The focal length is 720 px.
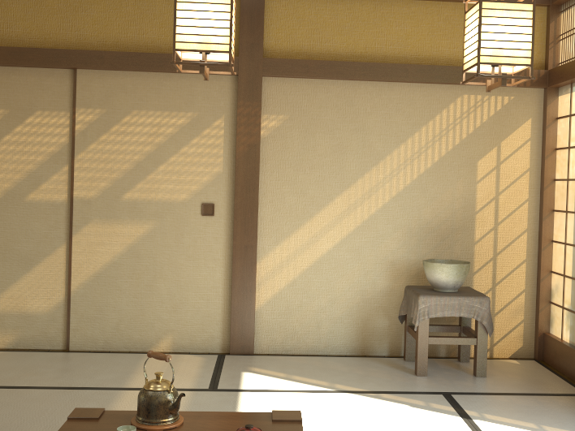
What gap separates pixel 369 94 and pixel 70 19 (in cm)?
244

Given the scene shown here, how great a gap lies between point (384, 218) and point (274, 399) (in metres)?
1.89

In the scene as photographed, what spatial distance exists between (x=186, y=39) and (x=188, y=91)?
121 inches

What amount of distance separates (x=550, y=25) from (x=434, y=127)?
125 cm

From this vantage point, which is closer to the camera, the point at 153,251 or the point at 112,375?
the point at 112,375

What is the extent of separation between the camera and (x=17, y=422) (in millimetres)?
4079

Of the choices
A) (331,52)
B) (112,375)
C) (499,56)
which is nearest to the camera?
(499,56)

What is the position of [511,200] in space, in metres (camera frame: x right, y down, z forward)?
(1.84, -0.13, 5.85)

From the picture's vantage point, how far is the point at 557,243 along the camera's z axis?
569cm

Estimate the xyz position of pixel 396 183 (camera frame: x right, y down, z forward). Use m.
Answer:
(0.89, -0.26, 5.82)

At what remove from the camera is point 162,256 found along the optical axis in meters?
5.80

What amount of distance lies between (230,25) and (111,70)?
3.25 m

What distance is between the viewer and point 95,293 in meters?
5.80

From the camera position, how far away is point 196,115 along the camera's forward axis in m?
5.76

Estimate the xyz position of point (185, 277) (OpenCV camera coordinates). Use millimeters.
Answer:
(-814, 499, 5817)

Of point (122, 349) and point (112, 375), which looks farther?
point (122, 349)

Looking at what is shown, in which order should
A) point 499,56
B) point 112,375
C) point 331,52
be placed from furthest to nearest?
point 331,52, point 112,375, point 499,56

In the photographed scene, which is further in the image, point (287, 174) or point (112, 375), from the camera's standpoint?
point (287, 174)

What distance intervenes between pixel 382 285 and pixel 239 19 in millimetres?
2434

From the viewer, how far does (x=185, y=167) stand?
577cm

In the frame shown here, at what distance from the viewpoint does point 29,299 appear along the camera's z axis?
5815mm

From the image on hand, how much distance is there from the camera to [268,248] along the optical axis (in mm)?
5820

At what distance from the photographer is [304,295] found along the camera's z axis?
5845 millimetres
